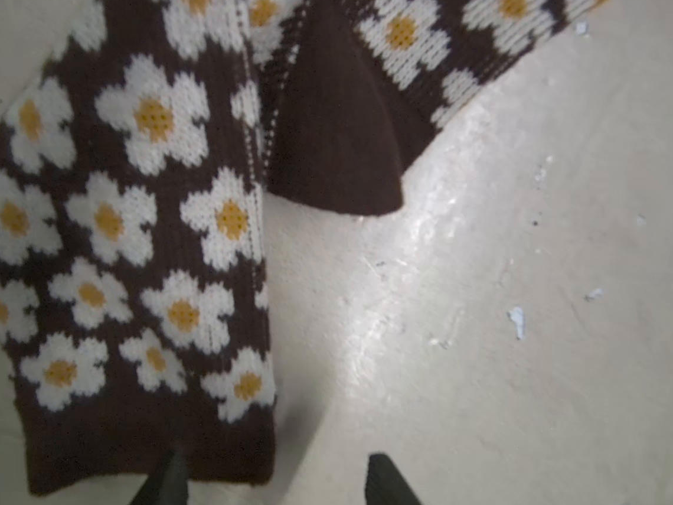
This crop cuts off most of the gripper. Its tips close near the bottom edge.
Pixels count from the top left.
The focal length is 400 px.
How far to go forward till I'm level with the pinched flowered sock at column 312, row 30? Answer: ~44 mm
